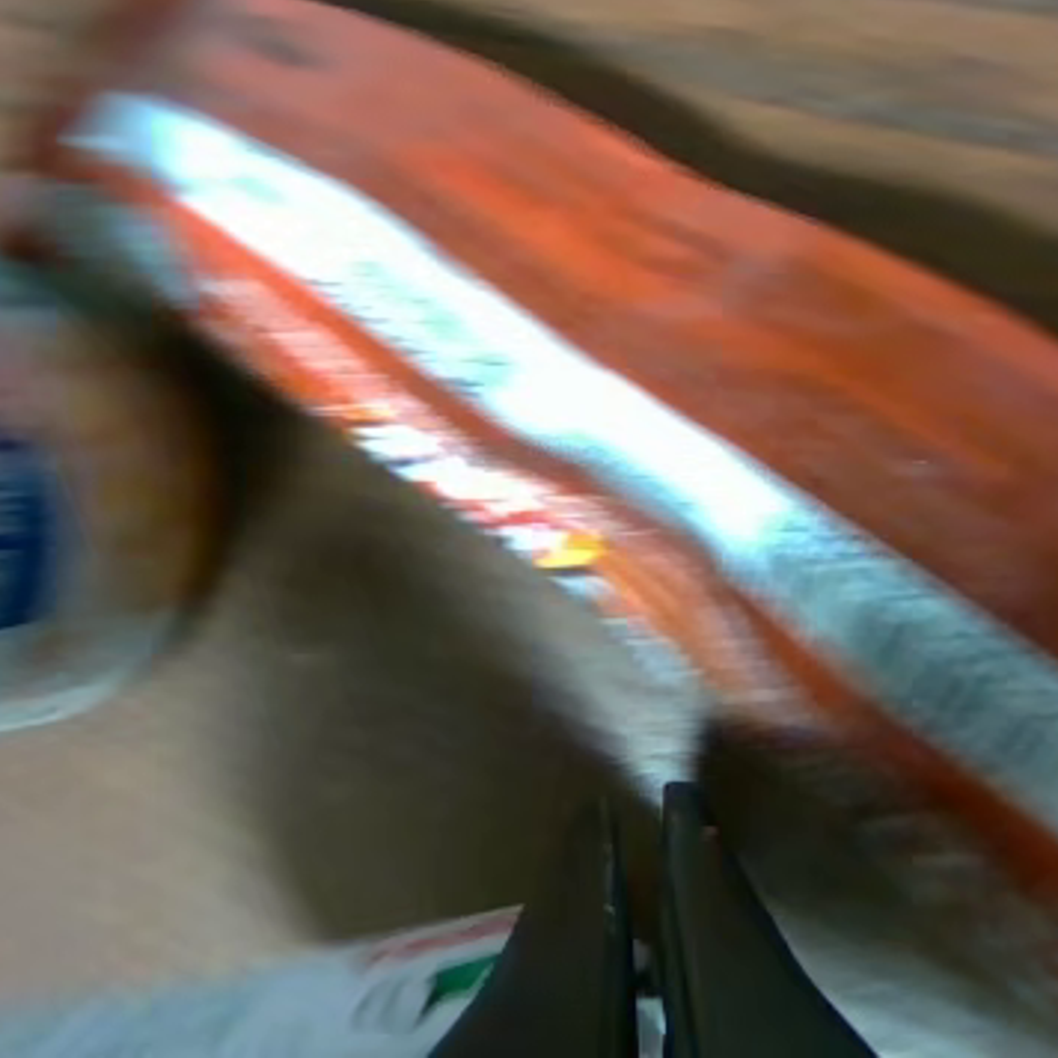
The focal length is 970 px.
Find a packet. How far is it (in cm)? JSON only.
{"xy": [979, 578], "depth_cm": 8.6}
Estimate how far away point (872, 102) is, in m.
0.100
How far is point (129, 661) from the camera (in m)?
0.128
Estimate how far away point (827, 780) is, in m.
0.095
